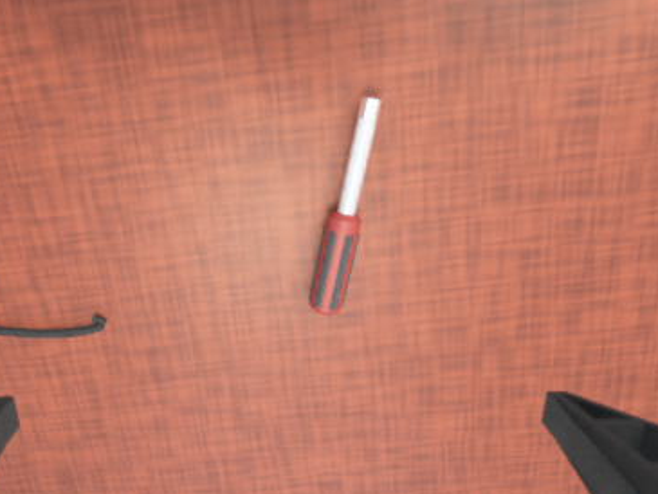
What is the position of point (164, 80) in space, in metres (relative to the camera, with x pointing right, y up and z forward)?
(-0.085, 0.086, 0.259)

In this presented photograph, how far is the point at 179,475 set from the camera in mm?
330

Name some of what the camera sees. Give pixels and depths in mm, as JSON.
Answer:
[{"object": "screwdriver", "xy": [343, 220], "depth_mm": 271}]

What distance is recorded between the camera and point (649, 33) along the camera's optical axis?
0.277m

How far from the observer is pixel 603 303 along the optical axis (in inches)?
12.56

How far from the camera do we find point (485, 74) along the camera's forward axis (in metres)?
0.275

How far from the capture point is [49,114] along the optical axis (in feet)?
0.846

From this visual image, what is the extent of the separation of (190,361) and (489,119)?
0.217m

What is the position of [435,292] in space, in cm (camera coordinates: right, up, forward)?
(6.0, -2.7, 30.8)

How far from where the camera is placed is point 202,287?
0.294 m

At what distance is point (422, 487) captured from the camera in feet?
1.144

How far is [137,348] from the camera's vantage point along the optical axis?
30.1 centimetres
